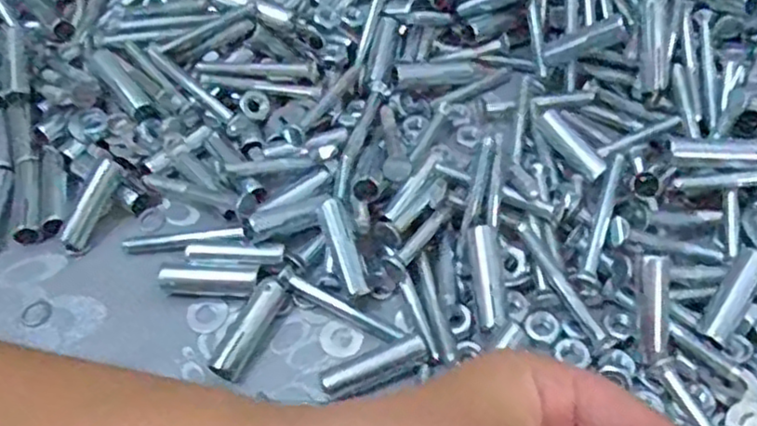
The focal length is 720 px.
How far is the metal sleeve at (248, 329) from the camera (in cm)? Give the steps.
Edges: (277, 280), (218, 376)
Real span: about 4.2 cm
Span in pixels = sqrt((277 - 218)^2 + (376 - 280)^2) = 113 px
Distance from the camera = focal length * real span / span in pixels = 720 * 4.2 / 113 = 26.8 cm
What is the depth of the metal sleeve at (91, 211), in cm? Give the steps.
Edges: (113, 160), (71, 252)
Real span: about 4.2 cm
Span in pixels = sqrt((113 - 71)^2 + (252 - 160)^2) = 101 px
Distance from the camera = focal length * real span / span in pixels = 720 * 4.2 / 101 = 29.9 cm
